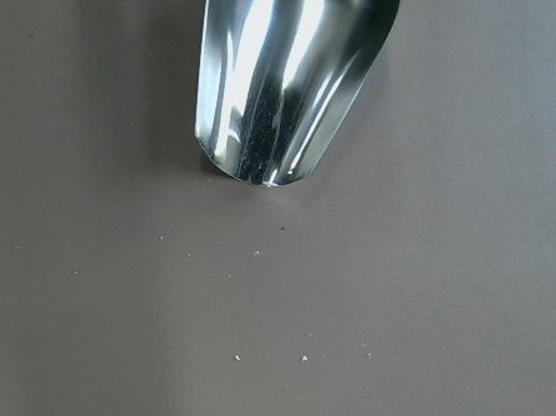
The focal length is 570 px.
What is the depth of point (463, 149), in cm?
32.8
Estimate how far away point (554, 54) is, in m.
0.325
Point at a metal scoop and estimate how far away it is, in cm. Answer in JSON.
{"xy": [287, 50], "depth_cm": 30.4}
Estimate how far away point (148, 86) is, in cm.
32.9
